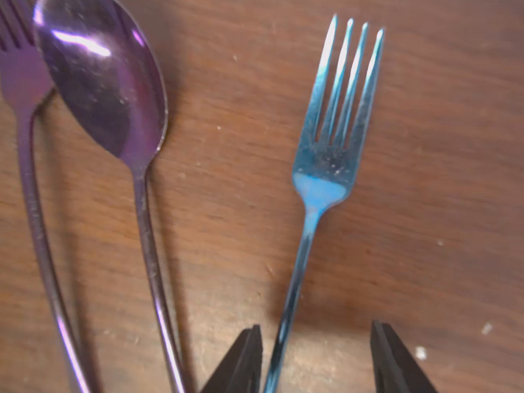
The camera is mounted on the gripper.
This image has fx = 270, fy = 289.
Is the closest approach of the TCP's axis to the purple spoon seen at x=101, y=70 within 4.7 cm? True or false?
false

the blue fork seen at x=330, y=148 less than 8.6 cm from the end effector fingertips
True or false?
true

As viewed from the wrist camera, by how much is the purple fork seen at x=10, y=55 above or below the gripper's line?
8.5 cm up

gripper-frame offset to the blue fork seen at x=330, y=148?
1.1 cm right, then 5.6 cm up, then 3.3 cm forward

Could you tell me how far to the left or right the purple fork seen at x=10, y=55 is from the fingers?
11.5 cm left

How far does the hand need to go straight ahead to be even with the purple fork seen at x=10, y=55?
5.2 cm

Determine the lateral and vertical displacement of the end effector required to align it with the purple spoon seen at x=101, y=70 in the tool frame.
6.8 cm left, then 8.1 cm up

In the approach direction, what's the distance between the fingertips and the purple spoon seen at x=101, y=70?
3.4 cm

